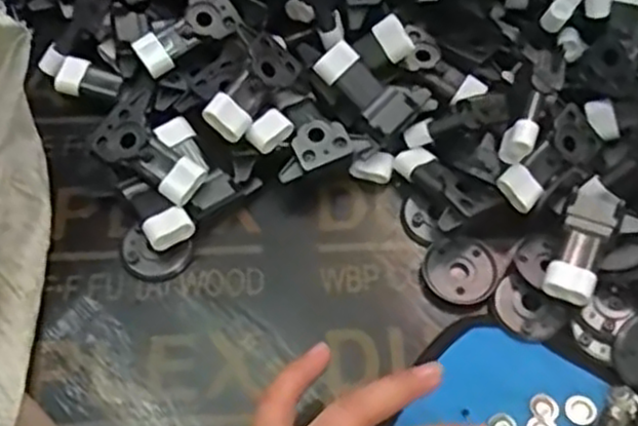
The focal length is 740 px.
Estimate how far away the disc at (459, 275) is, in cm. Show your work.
Opposite edges: (421, 271), (497, 271)
Real size ≈ 4.4 cm
Apparent size = 497 - 421 = 76 px
Depth = focal length × real size / apparent size = 740 × 4.4 / 76 = 42.8 cm
